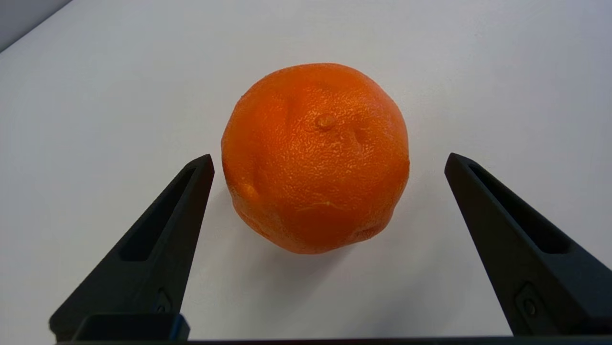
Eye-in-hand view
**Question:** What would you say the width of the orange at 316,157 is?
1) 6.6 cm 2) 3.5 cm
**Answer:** 1) 6.6 cm

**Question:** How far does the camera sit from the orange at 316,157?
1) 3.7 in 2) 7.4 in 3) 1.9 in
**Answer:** 1) 3.7 in

